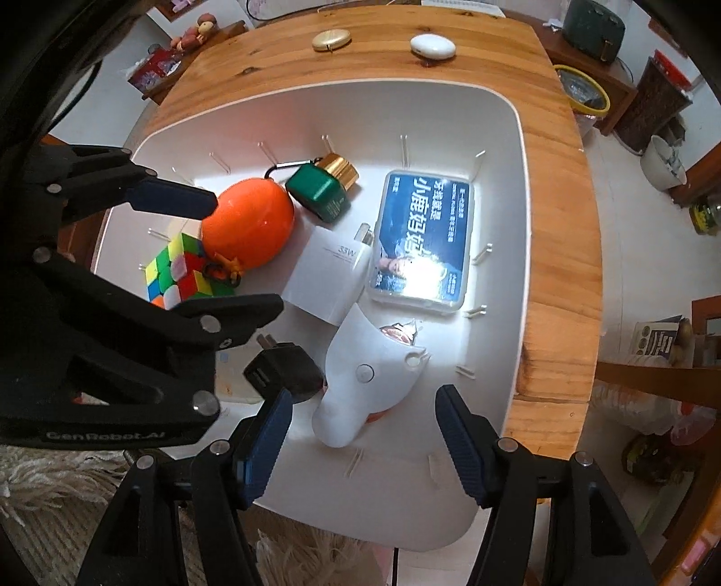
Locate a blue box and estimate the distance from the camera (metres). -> [424, 239], 0.15 m
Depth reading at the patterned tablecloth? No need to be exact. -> no patterned tablecloth in view
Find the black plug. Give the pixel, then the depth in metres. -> [284, 368], 0.15 m
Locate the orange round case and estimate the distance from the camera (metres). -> [248, 223], 0.17 m
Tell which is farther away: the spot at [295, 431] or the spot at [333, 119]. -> the spot at [295, 431]
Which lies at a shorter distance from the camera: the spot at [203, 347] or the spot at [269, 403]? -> the spot at [203, 347]
